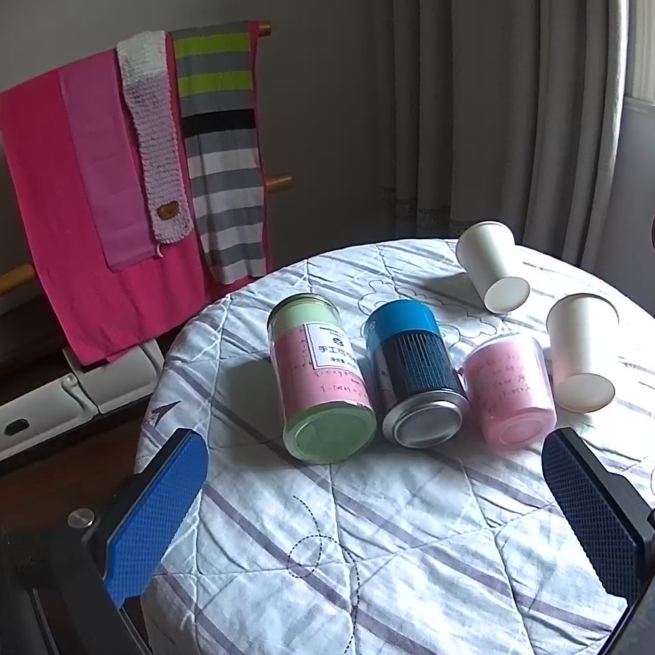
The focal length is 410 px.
What's the blue-and-black can at pixel column 422, row 396's width?
1: 0.03 m
2: 0.06 m
3: 0.10 m
2
Is it the quilted cloth at pixel column 389, row 589 or the blue-and-black can at pixel column 422, row 396 that's farther from the camera?
1: the blue-and-black can
2: the quilted cloth
1
Depth estimate for the white paper cup at pixel column 488, row 254, please.
1: 0.41 m
2: 0.67 m
3: 1.71 m
4: 1.07 m
1
